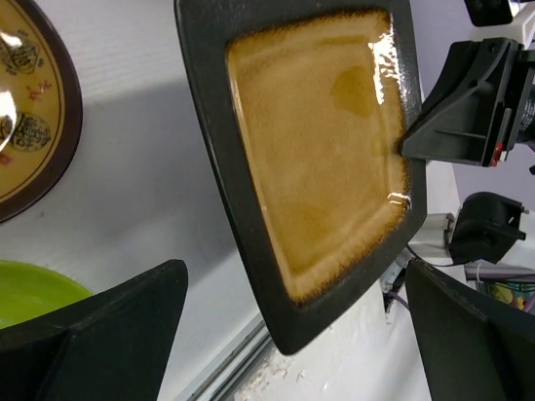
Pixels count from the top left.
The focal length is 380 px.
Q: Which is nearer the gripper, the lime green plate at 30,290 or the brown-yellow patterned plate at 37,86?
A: The fingertips lie closer to one of the brown-yellow patterned plate at 37,86 and the lime green plate at 30,290: the lime green plate.
